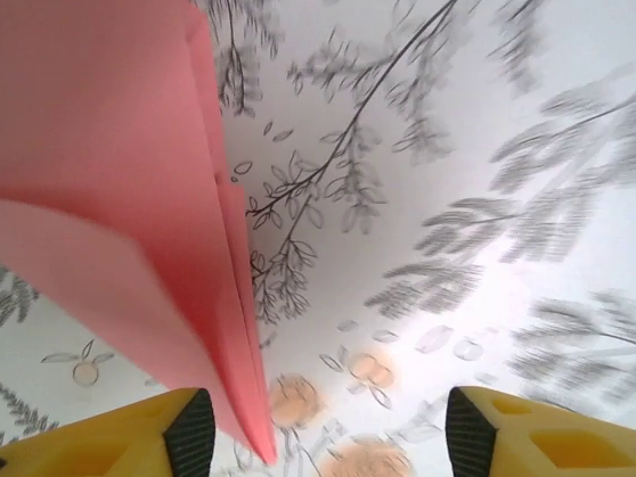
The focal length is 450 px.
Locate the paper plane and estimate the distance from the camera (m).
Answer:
(102, 177), 0.123 m

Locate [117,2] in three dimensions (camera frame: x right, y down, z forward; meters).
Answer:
(-0.051, -0.060, 0.112)

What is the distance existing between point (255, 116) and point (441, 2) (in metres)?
0.056

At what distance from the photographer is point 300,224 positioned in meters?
0.127

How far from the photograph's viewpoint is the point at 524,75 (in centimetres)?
11.7

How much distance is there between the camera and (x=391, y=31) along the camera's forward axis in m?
0.114

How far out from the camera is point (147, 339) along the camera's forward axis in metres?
0.135

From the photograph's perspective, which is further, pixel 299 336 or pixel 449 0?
pixel 299 336

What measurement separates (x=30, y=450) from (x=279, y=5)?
0.355 feet

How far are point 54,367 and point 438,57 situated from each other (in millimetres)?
146

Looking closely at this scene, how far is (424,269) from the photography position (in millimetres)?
130

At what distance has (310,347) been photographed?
5.36 inches

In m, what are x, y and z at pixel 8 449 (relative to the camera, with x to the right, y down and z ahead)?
(-0.047, 0.032, 0.066)

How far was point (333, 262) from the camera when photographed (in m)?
0.129

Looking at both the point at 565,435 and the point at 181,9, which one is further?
the point at 181,9

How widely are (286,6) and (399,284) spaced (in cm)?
8.1

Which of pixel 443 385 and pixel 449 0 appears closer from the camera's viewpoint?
pixel 449 0

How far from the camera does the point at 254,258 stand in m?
0.129
